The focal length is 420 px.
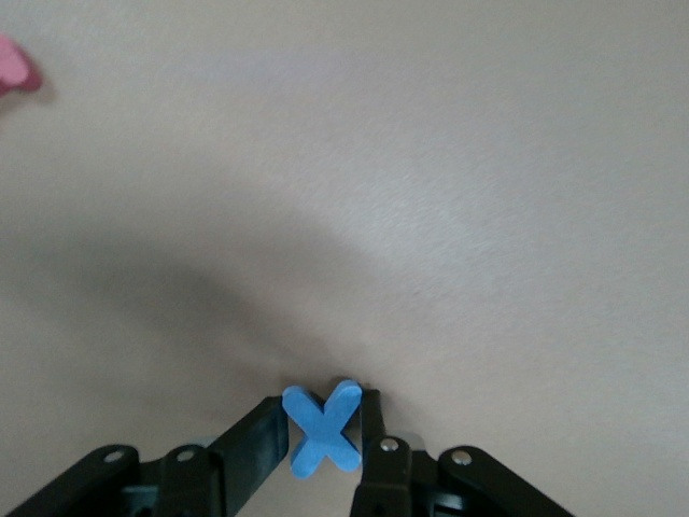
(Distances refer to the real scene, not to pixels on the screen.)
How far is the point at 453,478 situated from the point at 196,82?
145 mm

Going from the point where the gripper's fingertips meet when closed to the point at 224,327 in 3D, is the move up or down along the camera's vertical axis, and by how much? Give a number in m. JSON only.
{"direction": "up", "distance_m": 0.036}

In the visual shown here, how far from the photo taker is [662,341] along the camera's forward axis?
0.516 feet

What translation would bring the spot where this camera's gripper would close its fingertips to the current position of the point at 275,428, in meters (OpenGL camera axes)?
(-0.014, 0.002, 0.022)

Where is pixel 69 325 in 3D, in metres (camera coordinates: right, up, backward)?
(-0.097, -0.023, -0.145)

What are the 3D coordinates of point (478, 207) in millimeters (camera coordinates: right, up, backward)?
(48, 19, -151)

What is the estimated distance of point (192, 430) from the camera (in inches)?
5.87

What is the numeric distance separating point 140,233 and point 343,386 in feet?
0.291

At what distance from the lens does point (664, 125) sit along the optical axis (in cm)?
15.3

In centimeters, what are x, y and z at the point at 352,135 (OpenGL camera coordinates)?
(0.2, 4.4, -14.7)

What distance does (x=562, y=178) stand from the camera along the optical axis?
0.152 meters

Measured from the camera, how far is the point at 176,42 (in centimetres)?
14.1

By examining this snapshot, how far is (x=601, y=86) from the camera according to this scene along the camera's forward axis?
0.495 feet

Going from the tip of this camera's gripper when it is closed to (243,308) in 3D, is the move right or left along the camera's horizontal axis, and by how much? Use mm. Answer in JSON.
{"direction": "left", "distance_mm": 26}

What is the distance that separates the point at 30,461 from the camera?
0.481 ft

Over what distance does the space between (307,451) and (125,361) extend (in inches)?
2.82

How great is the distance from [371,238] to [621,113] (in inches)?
4.06

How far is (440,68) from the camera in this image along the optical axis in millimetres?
147

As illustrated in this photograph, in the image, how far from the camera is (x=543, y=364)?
155 millimetres

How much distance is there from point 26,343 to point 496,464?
6.19 inches

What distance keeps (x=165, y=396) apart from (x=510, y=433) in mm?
128

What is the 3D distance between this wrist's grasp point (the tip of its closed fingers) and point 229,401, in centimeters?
3.6
